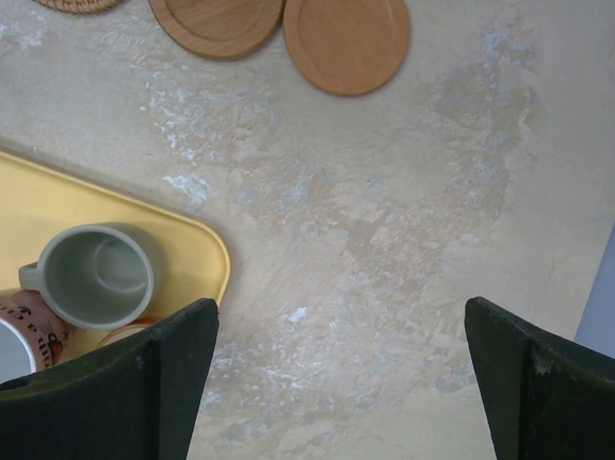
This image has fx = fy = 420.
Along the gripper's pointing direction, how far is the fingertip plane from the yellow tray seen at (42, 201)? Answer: 13.2 centimetres
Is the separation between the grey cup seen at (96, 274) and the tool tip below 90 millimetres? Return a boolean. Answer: false
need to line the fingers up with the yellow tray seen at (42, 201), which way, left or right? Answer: left
